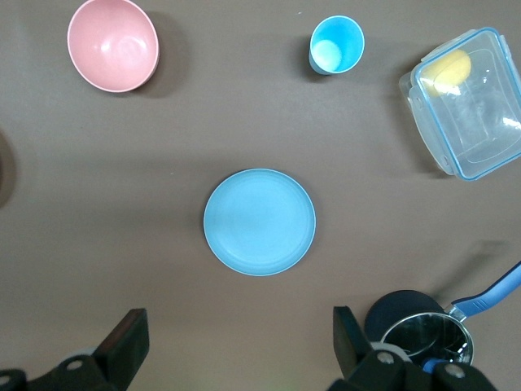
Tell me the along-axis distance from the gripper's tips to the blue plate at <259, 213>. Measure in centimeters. Still 41.3 centimeters.
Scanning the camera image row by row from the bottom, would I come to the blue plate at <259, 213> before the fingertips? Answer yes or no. No.
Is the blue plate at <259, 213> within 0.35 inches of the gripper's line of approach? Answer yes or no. no
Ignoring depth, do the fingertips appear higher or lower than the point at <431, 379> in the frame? In the frame, the fingertips appear higher than the point at <431, 379>.
